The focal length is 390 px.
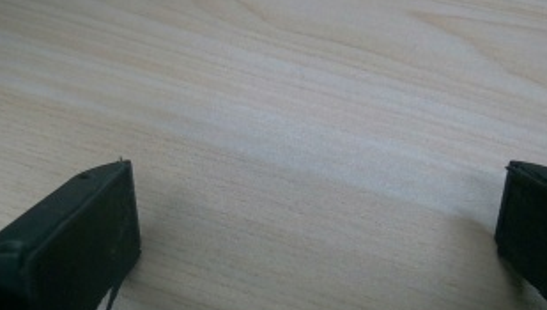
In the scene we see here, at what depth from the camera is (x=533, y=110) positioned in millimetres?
116

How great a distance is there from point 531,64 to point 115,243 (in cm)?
13.4

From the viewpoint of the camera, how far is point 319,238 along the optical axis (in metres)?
0.101

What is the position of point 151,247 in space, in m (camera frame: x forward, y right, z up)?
(0.101, -0.032, -0.024)

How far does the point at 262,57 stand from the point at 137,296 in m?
0.080

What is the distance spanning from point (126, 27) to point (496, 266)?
0.448 feet

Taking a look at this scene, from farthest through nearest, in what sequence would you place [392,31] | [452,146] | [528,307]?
[392,31] > [452,146] > [528,307]

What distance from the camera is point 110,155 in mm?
114

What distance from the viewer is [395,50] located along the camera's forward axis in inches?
5.03

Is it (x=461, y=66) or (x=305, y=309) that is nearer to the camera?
(x=305, y=309)

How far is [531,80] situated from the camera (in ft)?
0.396

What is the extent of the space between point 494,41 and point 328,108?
0.064 meters

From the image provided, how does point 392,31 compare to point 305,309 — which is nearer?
point 305,309

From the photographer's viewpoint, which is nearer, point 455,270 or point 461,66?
point 455,270

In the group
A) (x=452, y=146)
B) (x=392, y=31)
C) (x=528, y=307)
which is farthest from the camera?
(x=392, y=31)

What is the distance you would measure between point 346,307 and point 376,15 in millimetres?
98

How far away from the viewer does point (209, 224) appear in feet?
0.339

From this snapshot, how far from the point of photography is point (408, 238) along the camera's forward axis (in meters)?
0.100

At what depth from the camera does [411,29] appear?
13.2 centimetres

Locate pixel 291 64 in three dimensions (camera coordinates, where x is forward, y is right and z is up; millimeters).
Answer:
(126, 6, 30)

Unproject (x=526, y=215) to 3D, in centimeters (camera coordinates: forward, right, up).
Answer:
(7.6, 5.1, -1.2)

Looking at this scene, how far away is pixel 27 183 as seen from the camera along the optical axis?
110 millimetres
